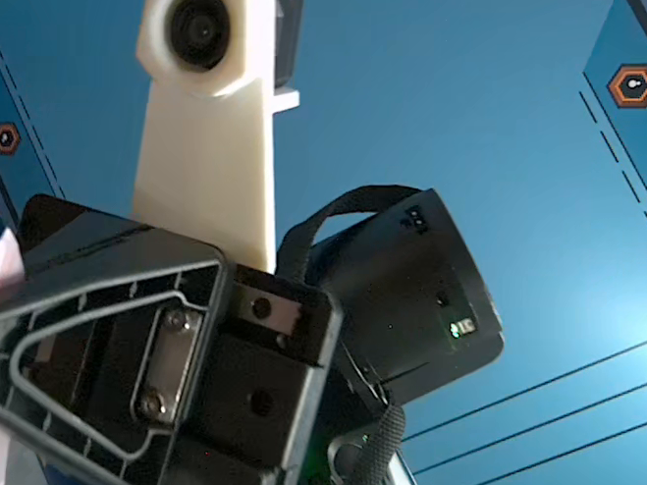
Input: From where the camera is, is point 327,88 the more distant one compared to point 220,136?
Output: Yes.
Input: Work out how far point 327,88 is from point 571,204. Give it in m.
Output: 0.286
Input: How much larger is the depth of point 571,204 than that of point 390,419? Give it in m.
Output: 0.508
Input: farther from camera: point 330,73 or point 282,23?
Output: point 330,73
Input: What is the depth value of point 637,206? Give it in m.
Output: 0.788
